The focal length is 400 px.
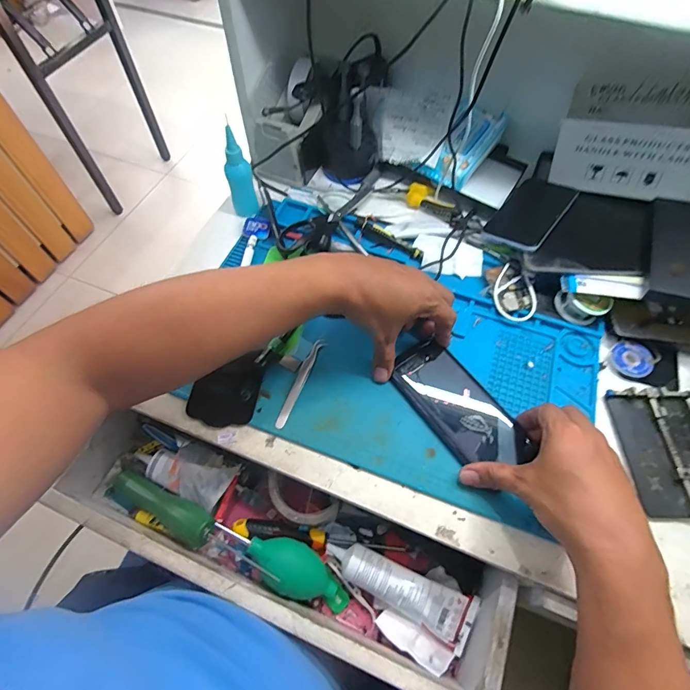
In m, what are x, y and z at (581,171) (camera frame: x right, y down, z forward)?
(0.317, -0.232, 0.535)

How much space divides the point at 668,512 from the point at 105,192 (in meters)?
1.766

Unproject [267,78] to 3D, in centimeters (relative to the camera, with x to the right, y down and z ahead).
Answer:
(-10.4, -35.9, 53.8)

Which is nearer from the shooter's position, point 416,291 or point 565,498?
point 565,498

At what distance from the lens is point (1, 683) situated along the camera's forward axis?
18.5cm

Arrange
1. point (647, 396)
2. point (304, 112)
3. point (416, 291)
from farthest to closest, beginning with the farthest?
point (304, 112)
point (647, 396)
point (416, 291)

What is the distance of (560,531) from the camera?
302mm

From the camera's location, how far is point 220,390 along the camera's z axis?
0.441 meters

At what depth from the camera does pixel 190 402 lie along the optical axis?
1.432 ft

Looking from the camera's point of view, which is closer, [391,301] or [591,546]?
[591,546]

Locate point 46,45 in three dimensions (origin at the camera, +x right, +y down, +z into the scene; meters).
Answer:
(-0.842, -0.844, 1.125)

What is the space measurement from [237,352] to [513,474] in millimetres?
270

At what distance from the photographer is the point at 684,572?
363 millimetres

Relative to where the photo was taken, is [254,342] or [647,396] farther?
[647,396]

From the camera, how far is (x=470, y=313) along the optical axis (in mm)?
493

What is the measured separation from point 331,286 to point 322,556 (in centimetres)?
31.2

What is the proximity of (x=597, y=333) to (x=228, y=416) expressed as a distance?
0.443 m

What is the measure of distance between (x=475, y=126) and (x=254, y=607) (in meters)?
0.642

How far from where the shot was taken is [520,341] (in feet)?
1.572

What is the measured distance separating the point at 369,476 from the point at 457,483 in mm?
87

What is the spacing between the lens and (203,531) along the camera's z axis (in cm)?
42.3

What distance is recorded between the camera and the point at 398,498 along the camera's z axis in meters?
0.393

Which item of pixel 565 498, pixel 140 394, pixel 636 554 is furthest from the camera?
pixel 140 394
